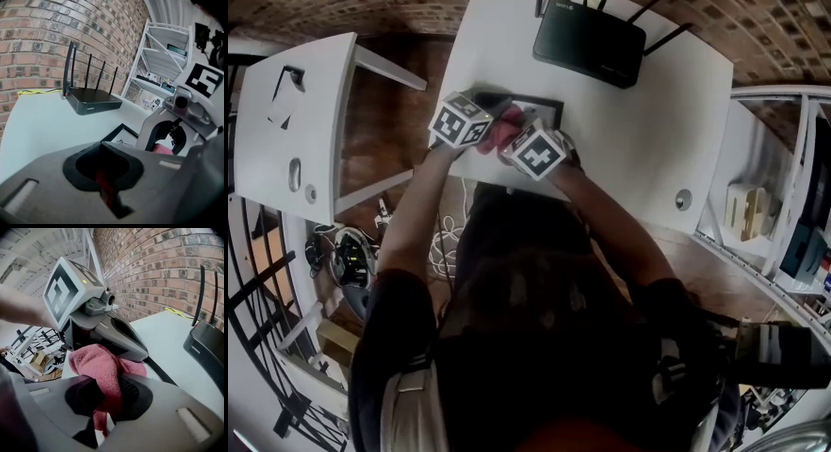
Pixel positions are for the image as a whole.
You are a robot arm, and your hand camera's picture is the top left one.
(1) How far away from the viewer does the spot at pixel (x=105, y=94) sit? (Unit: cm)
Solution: Close to 34.5 cm.
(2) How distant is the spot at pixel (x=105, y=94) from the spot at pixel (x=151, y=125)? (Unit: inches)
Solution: Roughly 11.2 in.
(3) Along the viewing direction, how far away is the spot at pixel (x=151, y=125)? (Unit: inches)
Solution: That's 4.0 in.
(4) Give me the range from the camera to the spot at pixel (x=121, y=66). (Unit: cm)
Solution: I'd estimate 62.7 cm.
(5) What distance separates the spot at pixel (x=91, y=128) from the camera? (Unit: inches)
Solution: That's 6.3 in.
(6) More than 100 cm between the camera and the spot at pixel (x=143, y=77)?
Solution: no
